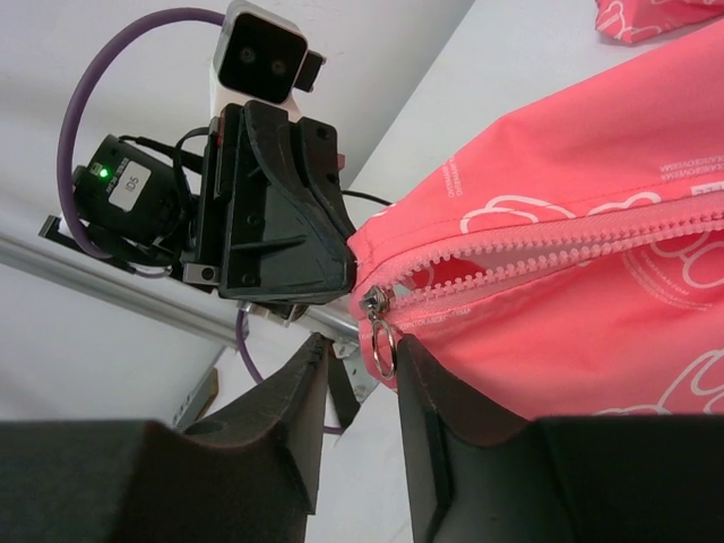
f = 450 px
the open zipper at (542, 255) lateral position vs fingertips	right by 6.1 cm
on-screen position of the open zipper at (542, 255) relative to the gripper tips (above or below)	above
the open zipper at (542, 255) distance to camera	14.9 cm
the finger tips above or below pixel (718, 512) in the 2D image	above
